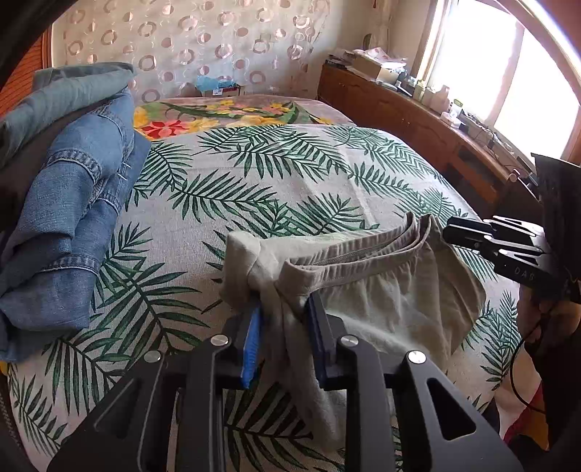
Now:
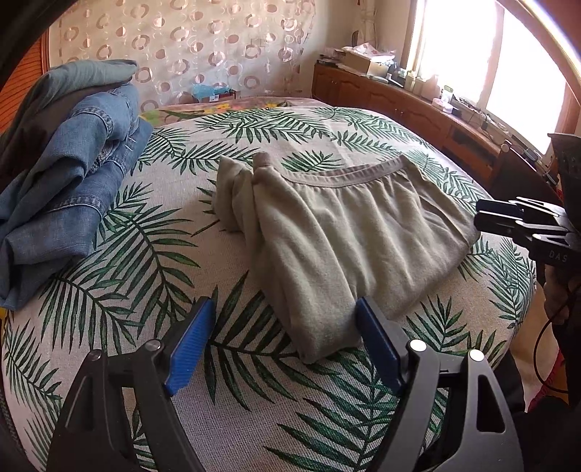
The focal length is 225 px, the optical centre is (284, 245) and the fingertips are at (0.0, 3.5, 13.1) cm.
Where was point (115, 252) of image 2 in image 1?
[118, 320]
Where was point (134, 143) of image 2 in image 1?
[129, 170]
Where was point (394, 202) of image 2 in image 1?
[414, 284]
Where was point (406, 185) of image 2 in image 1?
[429, 263]
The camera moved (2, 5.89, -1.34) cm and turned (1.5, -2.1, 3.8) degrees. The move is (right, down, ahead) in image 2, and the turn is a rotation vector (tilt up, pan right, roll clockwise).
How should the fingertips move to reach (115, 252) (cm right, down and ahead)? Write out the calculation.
Same point in image 1: (118, 320)
Lens distortion: too large to triangulate
Estimated depth ≈ 13.7 cm
Right of the camera ≈ -13.0 cm
Down from the camera ≈ 0.6 cm
From the fingertips = (right, down, depth) - fingertips = (-13.0, 0.6, 13.7) - (0.0, 3.5, 13.1) = (-13.0, -2.9, 0.6) cm
Between the fingers? no
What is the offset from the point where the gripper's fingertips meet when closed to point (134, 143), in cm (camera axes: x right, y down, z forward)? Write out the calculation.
Same point in image 1: (129, 170)
Lens distortion: too large to triangulate
Estimated depth ≈ 20.2 cm
Right of the camera ≈ -17.8 cm
Down from the camera ≈ -12.0 cm
From the fingertips = (right, down, depth) - fingertips = (-17.8, -12.0, 20.2) - (0.0, 3.5, 13.1) = (-17.8, -15.5, 7.1) cm
Between the fingers? no
